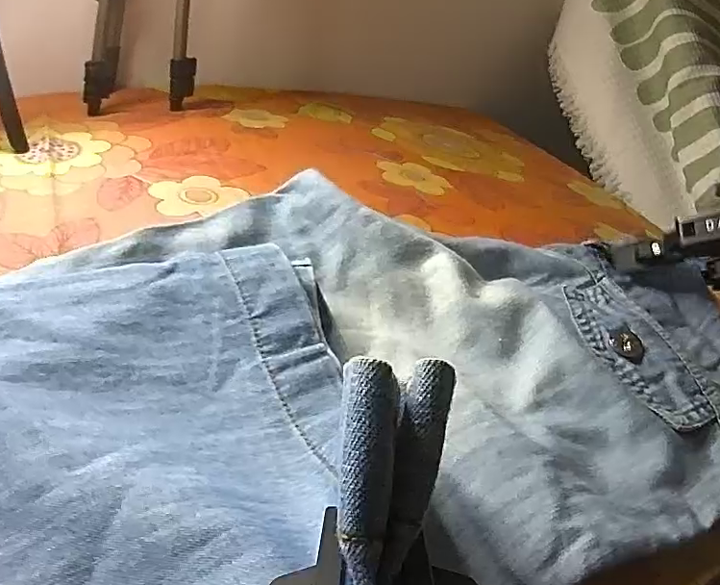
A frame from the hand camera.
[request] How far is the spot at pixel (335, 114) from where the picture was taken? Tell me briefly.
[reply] The spot at pixel (335, 114) lies at roughly 640 mm from the camera.
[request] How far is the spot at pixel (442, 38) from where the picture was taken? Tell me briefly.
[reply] The spot at pixel (442, 38) lies at roughly 735 mm from the camera.
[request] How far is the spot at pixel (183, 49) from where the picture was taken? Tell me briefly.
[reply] The spot at pixel (183, 49) lies at roughly 525 mm from the camera.
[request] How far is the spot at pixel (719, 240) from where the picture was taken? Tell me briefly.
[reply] The spot at pixel (719, 240) lies at roughly 303 mm from the camera.
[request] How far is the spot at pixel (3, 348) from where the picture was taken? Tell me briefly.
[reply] The spot at pixel (3, 348) lies at roughly 226 mm from the camera.
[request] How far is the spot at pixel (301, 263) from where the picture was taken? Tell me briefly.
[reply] The spot at pixel (301, 263) lies at roughly 305 mm from the camera.
